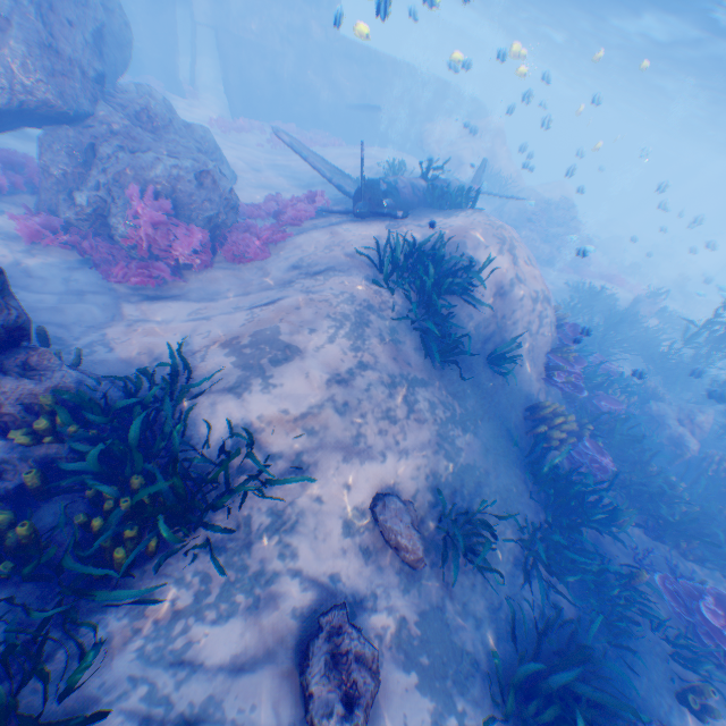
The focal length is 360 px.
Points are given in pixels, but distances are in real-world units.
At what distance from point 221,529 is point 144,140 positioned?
10762 millimetres

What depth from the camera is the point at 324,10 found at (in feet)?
82.8

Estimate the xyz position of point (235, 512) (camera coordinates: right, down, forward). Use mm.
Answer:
(-1842, 2153, 5238)

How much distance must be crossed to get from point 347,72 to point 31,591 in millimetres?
32840

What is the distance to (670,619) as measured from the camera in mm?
7211

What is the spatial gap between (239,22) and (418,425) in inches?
1131

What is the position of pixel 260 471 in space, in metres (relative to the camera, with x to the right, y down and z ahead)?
(-1.55, 1.64, 5.50)

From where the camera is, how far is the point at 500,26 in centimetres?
3644

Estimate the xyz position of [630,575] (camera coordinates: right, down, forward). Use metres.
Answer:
(5.30, 4.22, 7.20)

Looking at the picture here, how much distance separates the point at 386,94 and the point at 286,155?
43.0 ft

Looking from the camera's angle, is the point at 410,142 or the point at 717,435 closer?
the point at 717,435

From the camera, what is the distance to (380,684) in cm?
467

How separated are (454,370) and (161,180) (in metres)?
8.73

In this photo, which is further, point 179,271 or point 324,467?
point 179,271

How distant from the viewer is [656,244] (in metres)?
40.1

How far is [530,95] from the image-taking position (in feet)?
53.4

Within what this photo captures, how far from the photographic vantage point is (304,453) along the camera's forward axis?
5.73 meters

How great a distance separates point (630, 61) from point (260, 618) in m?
41.9

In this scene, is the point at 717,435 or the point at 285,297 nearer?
the point at 285,297

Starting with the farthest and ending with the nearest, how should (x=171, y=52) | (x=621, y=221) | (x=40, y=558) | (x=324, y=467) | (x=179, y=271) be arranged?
(x=621, y=221) > (x=171, y=52) > (x=179, y=271) > (x=324, y=467) > (x=40, y=558)

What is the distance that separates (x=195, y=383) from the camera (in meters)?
5.85

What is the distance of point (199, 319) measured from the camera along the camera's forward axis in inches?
297

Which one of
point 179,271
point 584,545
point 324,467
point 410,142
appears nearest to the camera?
point 324,467
